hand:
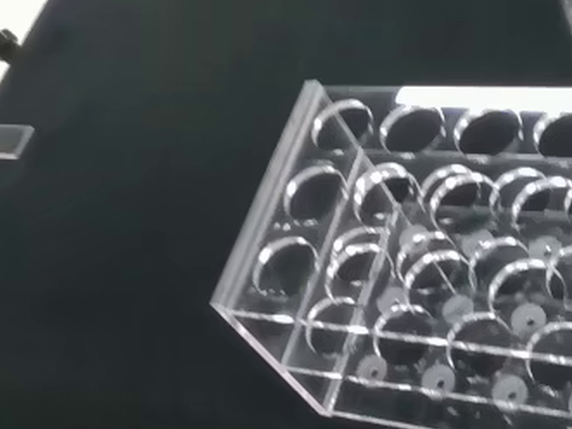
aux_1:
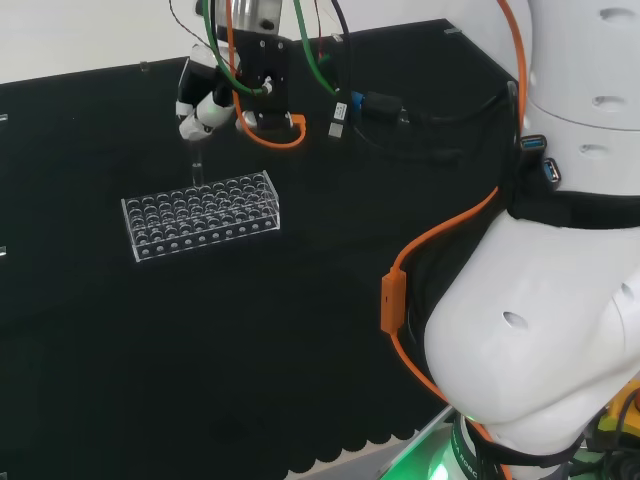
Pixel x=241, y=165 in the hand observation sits 424 millimetres from the camera.
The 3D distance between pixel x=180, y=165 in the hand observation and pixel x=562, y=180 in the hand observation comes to 165 millimetres.
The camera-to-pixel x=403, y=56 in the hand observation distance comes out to 420 millimetres.
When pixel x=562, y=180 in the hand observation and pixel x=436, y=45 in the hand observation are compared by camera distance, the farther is pixel x=436, y=45 in the hand observation.
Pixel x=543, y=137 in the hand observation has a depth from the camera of 360 millimetres.
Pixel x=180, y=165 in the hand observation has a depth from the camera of 439 millimetres.
